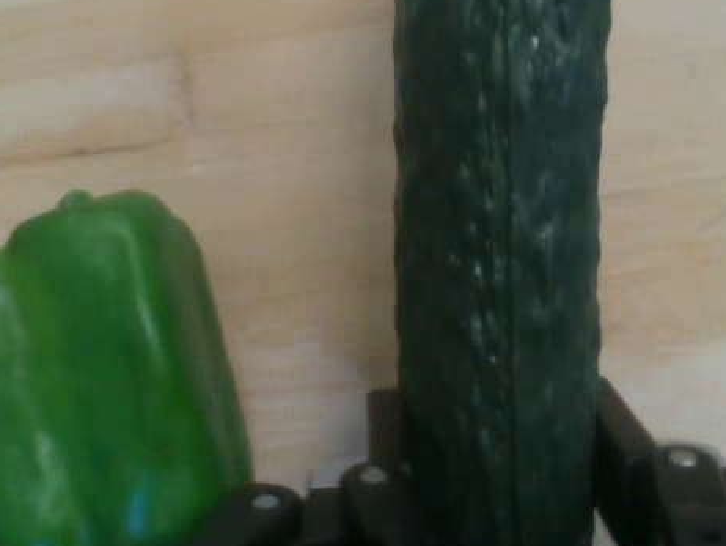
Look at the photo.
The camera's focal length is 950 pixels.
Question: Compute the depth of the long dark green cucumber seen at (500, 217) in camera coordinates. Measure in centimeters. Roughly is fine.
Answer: 15 centimeters.

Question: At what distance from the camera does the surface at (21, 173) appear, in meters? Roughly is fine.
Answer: About 0.26 meters.

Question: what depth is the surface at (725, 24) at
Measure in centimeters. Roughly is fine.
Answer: 24 centimeters, roughly.

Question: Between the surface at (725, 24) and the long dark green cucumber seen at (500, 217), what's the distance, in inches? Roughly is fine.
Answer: Best guess: 5 inches.

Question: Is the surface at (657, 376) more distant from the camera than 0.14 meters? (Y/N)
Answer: Y

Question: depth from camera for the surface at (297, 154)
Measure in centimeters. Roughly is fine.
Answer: The depth is 25 centimeters.

